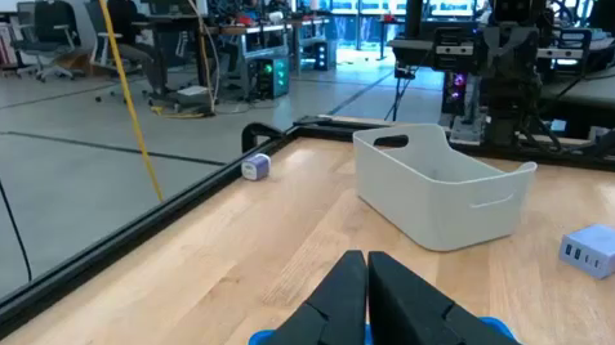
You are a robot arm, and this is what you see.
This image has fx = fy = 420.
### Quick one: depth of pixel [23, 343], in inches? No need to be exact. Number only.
12

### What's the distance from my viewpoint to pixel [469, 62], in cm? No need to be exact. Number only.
54

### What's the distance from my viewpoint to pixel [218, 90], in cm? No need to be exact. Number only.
455

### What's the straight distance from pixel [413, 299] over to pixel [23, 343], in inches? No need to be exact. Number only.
14

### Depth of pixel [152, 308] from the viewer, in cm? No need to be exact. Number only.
35

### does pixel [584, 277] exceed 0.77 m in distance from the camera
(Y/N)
N.

